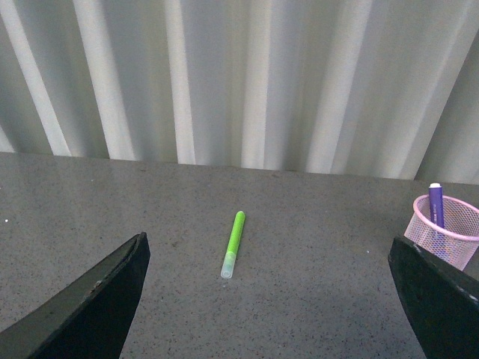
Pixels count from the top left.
Compute the distance between the fingertips and the cup at (448,232).

14.2 in

The pen at (435,206): how far in front of the fingers, along the direction the hand points?

10.3 in

Side offset from my fingertips to the pen at (435,206)?

right 10.4 in

